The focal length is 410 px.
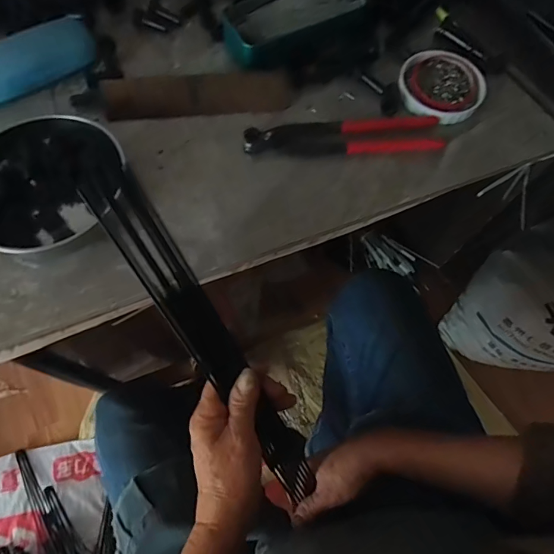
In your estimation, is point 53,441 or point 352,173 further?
point 53,441

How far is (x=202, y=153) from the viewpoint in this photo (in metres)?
0.41

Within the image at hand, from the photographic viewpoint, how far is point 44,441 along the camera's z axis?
1.04 meters

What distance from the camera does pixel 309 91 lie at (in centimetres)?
45.0

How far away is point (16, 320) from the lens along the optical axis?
0.34 metres

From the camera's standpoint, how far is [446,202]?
3.200 feet

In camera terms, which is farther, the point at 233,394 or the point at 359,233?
the point at 359,233

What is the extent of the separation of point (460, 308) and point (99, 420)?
3.064 ft

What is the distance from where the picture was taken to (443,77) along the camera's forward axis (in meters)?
0.45

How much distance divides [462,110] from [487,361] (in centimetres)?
84.6

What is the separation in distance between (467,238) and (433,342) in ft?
1.73

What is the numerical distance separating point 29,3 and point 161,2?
0.489 ft

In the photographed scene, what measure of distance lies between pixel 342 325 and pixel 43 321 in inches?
15.26

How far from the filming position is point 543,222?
3.243ft

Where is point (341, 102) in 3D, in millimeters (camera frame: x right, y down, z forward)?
(69, -187, 442)

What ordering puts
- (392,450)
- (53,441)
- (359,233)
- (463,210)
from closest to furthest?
(392,450) < (463,210) < (53,441) < (359,233)

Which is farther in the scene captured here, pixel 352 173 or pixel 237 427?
pixel 352 173

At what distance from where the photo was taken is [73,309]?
1.124ft

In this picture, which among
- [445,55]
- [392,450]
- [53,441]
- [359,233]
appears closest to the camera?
[392,450]

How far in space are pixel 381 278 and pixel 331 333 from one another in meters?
0.11

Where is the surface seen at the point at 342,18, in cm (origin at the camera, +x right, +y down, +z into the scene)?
(7.4, -29.1, 46.3)

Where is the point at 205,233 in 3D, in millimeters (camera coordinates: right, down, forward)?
(-65, -40, 373)

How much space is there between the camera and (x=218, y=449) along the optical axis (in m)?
0.33
